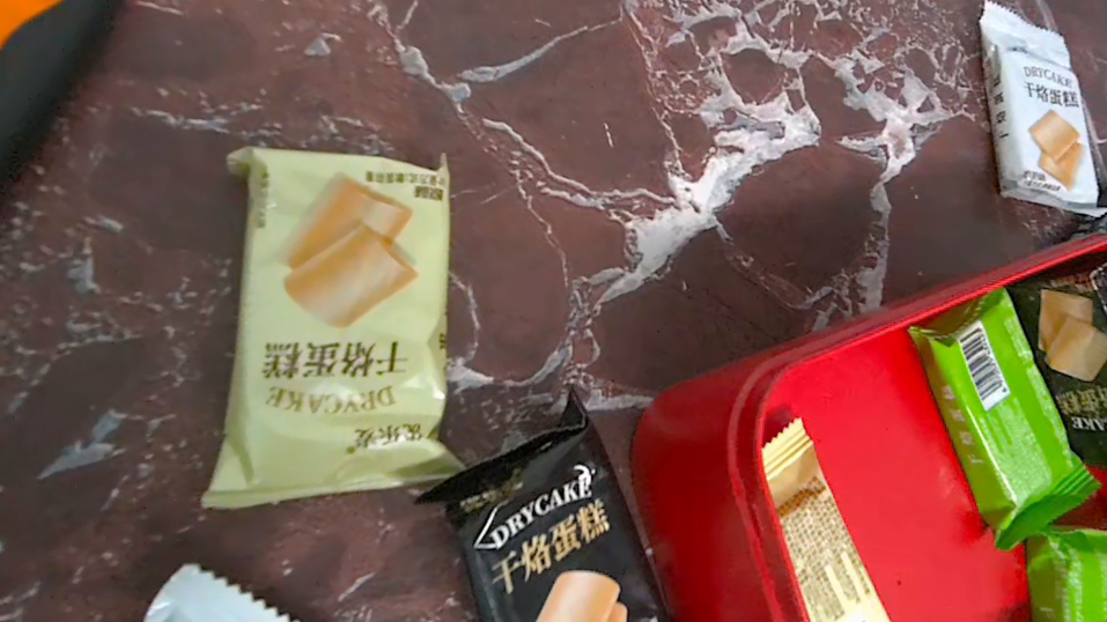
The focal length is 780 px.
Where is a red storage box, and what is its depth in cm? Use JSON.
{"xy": [721, 416], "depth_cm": 18.1}
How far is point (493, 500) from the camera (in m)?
0.179
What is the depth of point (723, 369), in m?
0.207
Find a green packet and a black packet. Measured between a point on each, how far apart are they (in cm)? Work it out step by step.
Green packet: pixel (1030, 479), depth ≈ 26.4 cm
Black packet: pixel (536, 508), depth ≈ 18.3 cm
Gap in the image plane ≈ 15.6 cm
Depth gap = 26.4 − 18.3 = 8.1 cm
Distance = √(gap in the image plane² + depth gap²) = √(15.6² + 8.1²) = 17.6 cm
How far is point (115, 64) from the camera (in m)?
0.185
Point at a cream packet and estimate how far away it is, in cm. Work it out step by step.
Pixel: (344, 272)
Edge pixels: (238, 327), (444, 342)
Size in the image = √((444 − 238)² + (342 − 327)²) = 207 px
True size ≈ 4.5 cm
Depth = focal length × true size ÷ size in the image = 780 × 4.5 ÷ 207 = 17.0 cm
